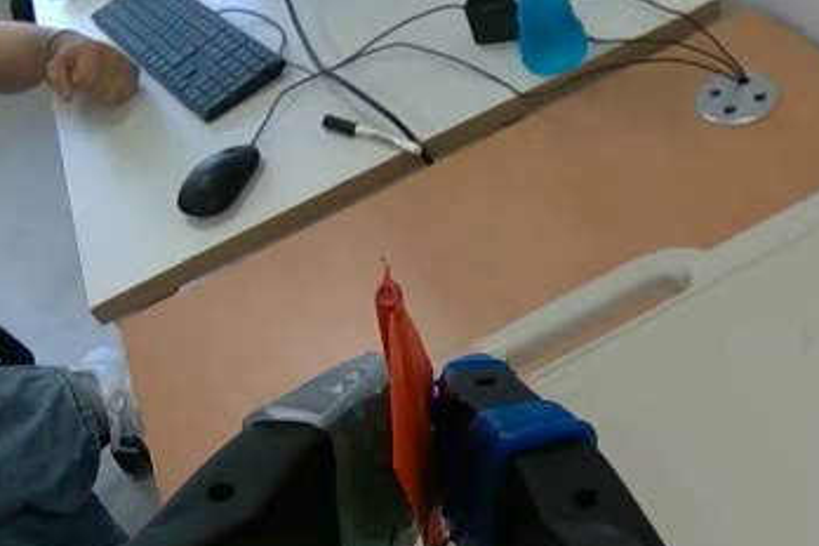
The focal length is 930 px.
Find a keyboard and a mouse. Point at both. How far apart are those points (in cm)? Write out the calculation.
Keyboard: at (205, 57), depth ~ 108.5 cm
Mouse: at (215, 184), depth ~ 90.5 cm
Difference across the image ~ 20.0 cm
Depth difference = 108.5 - 90.5 = 18.0 cm
Distance = sqrt(difference across the image**2 + depth difference**2) = sqrt(20.0**2 + 18.0**2) = 26.9 cm
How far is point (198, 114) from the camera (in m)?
1.02
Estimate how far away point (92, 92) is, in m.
1.08
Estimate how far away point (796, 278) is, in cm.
41.5
